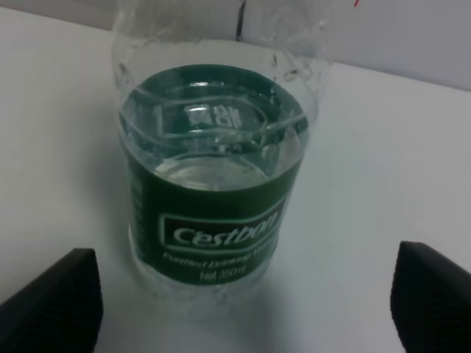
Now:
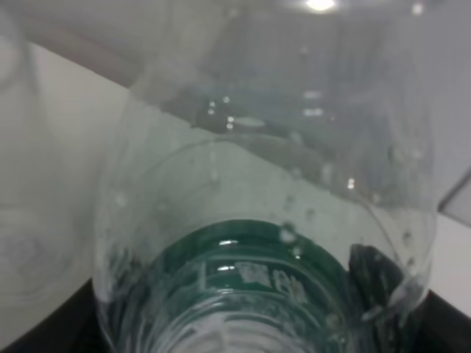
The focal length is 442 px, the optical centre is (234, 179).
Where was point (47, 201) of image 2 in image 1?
out of view
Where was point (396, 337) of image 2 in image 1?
on the gripper
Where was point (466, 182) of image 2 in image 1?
[247, 16]
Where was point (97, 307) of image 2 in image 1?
on the gripper
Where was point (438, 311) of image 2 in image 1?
on the gripper
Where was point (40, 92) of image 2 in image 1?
out of view
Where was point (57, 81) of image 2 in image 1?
out of view
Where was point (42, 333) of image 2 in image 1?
on the gripper
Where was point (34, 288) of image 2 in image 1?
out of view
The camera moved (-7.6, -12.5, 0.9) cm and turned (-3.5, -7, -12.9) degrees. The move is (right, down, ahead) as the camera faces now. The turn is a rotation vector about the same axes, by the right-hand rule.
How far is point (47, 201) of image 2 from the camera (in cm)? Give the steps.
Same point in image 1: out of view, so can't triangulate
Depth: about 24.9 cm
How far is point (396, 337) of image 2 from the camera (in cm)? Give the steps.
Same point in image 1: it moves with the camera, so can't triangulate
Depth: about 8.9 cm
